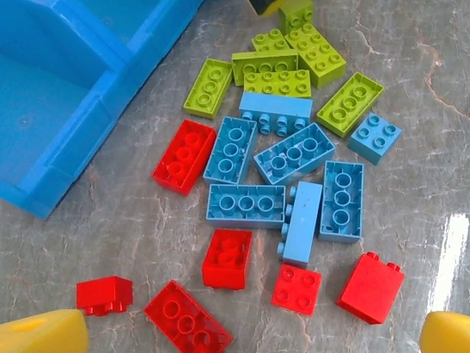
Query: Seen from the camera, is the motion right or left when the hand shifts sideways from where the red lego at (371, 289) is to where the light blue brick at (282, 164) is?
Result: left
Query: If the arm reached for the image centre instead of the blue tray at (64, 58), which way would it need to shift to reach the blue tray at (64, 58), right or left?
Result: left
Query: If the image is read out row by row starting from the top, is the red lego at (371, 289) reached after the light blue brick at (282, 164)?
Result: yes
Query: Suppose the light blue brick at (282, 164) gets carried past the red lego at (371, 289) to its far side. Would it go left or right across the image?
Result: right
